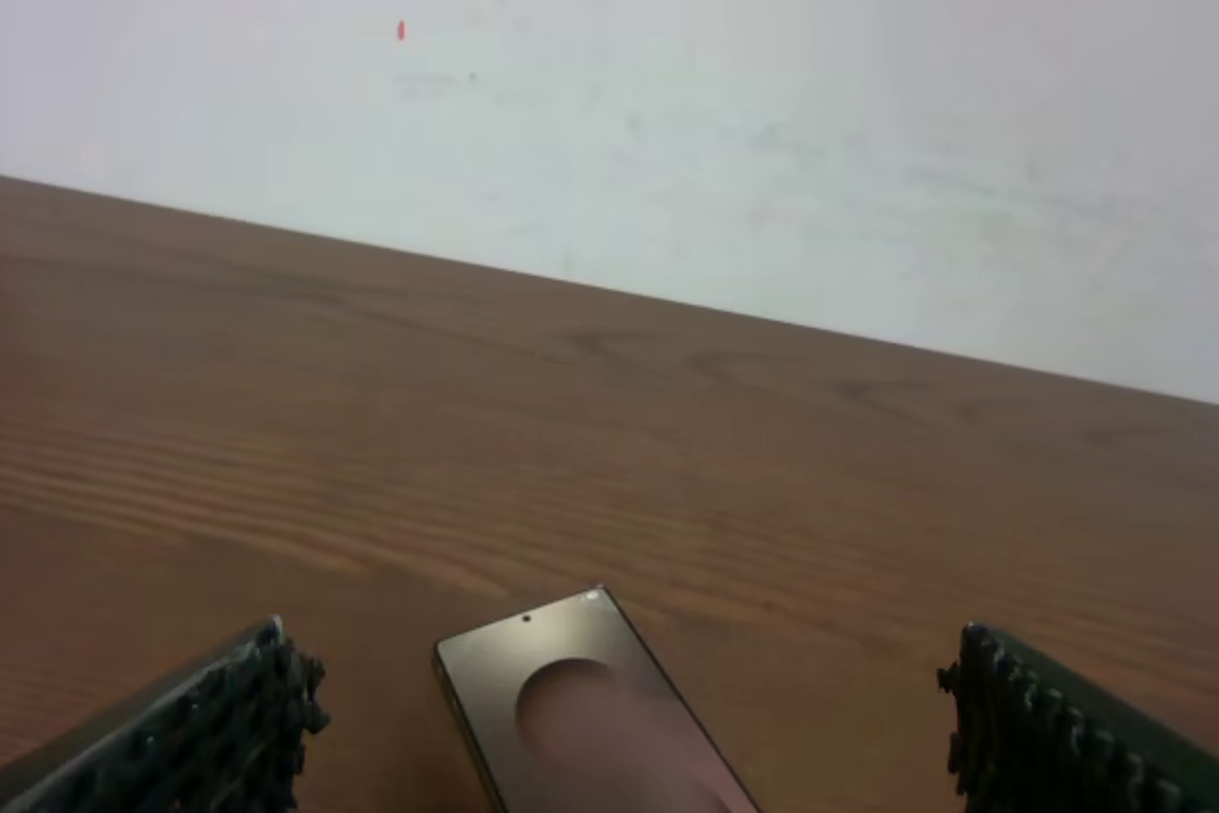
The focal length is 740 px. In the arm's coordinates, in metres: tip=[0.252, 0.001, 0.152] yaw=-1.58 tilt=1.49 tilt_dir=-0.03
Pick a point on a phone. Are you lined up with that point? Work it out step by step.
Phone: at (581, 726)
Where the gripper would land if lowered straight down: below the picture
Offset right in the picture ≈ 0.007 m
Offset up in the picture ≈ 0.102 m
Picture right, in the arm's axes = (cos(yaw), sin(yaw)) = (cos(-1.58), sin(-1.58)) = (-0.009, -1.000)
Picture up, in the arm's axes = (-sin(yaw), cos(yaw)) = (1.000, -0.009)
Move = offset right × picture right + offset up × picture up = 0.007 × (-0.009, -1.000) + 0.102 × (1.000, -0.009) = (0.102, -0.008) m
New position = tip + move = (0.252, 0.001) + (0.102, -0.008) = (0.354, -0.007) m
Distance to move = √(0.102² + (-0.008)²) = 0.102 m
Lined up (within 0.02 m)? 0.102 ≥ 0.02, so no
